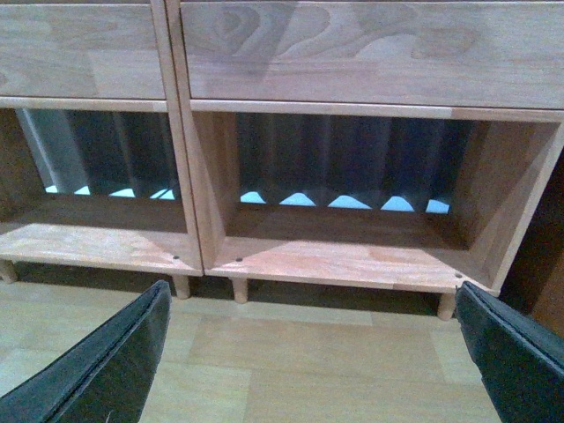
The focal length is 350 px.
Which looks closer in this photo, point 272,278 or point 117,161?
point 272,278

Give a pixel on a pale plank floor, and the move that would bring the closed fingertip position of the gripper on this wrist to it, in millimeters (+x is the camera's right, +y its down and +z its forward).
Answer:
(308,353), offset (49, 267, 632)

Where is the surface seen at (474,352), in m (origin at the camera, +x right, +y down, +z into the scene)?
(0.051, 0.036, 0.092)

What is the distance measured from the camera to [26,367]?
0.70 metres

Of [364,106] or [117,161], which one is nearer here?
[364,106]

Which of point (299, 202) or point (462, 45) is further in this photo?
point (299, 202)

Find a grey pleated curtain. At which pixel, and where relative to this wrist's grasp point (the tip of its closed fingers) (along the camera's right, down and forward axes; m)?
[352, 159], offset (0.176, -0.168, 0.809)

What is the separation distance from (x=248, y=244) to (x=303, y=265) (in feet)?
0.47

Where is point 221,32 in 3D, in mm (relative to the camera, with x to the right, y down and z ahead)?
(-85, -259, 492)

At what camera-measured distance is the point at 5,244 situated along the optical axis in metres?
0.83

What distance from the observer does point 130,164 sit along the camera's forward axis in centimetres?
95.9

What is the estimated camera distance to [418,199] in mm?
926

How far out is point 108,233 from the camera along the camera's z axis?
87.7 centimetres

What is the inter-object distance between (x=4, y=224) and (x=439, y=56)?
3.491 ft

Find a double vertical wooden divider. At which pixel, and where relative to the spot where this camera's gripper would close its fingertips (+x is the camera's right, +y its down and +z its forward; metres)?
(181, 176), offset (-0.190, -0.092, 0.533)

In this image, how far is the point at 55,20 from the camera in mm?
509

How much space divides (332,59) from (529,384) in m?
0.49

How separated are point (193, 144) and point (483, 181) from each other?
0.59 m

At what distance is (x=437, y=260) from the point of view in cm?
77.7

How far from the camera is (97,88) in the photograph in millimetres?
556
